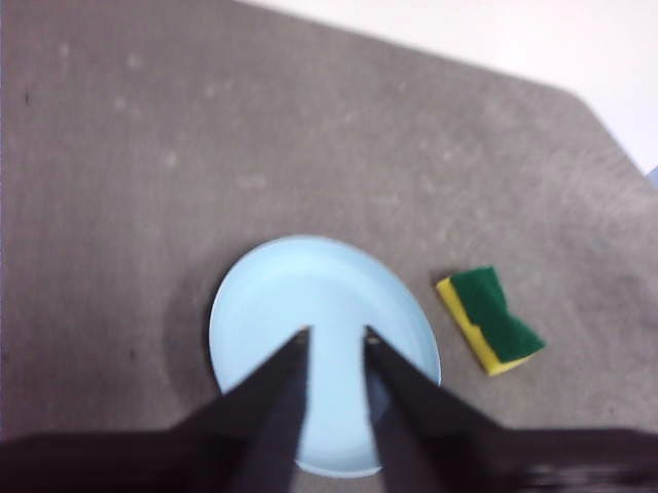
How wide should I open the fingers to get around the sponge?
0.056 m
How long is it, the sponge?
0.108 m
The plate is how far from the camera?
0.428 m
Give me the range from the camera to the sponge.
0.480 m
